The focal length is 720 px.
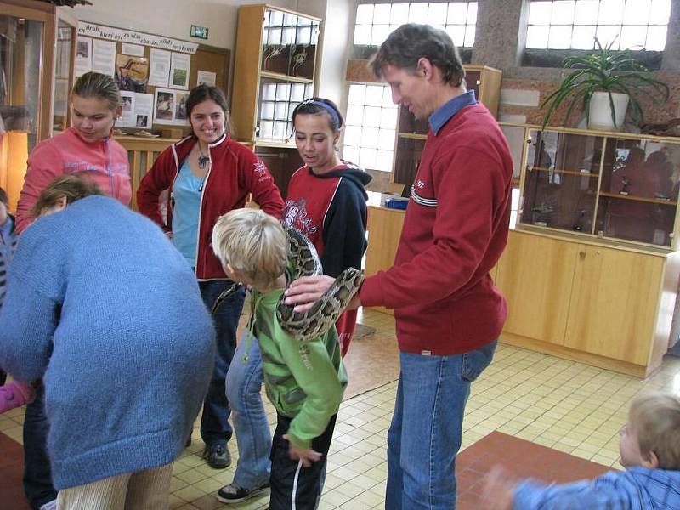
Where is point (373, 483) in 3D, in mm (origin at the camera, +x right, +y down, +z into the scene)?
(152, 1032, 3254)

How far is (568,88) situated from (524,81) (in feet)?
2.43

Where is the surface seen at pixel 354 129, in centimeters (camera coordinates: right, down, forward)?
(16, -139, 801)

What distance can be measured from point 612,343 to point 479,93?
2488 millimetres

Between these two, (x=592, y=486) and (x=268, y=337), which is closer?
(x=592, y=486)

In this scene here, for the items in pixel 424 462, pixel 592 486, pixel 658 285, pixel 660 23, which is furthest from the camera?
pixel 660 23

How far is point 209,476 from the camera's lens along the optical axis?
10.5ft

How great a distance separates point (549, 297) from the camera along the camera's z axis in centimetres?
568

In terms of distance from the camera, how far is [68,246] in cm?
164

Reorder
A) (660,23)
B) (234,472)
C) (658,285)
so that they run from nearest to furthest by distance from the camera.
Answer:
(234,472), (658,285), (660,23)

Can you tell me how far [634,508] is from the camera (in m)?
1.51

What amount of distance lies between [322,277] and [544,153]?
178 inches

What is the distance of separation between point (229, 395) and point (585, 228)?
3.95m

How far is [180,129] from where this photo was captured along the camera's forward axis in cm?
618

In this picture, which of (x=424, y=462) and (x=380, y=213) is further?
(x=380, y=213)

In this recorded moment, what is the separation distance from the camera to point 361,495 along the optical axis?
313 centimetres

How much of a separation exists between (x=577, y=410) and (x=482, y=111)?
10.0 ft

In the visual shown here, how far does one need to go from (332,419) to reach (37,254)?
1.08 m

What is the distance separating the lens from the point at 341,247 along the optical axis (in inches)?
104

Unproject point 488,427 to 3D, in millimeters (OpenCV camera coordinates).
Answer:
(835, 969, 4051)

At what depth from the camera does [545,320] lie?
5707 millimetres

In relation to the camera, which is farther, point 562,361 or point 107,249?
point 562,361

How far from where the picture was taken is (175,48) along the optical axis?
19.8ft
